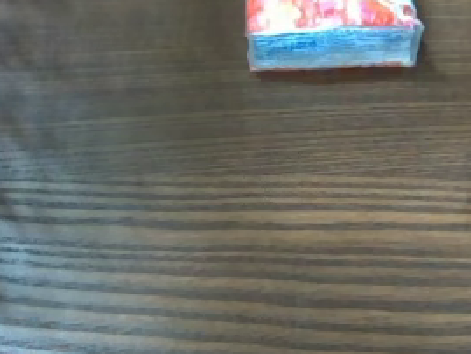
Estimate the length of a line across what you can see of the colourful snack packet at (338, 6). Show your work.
Real size ~ 6.9 cm
Opposite edges: (247, 9), (411, 4)
Size in the image = sqrt((411 - 247)**2 + (9 - 4)**2) = 164 px
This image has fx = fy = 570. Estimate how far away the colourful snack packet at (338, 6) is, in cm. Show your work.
Depth = focal length * real size / size in the image = 570 * 6.9 / 164 = 24.0 cm
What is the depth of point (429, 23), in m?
0.274
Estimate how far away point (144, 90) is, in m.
0.251
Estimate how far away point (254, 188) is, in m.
0.232
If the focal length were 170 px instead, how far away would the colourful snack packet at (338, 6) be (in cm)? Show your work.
Depth = focal length * real size / size in the image = 170 * 6.9 / 164 = 7.2 cm
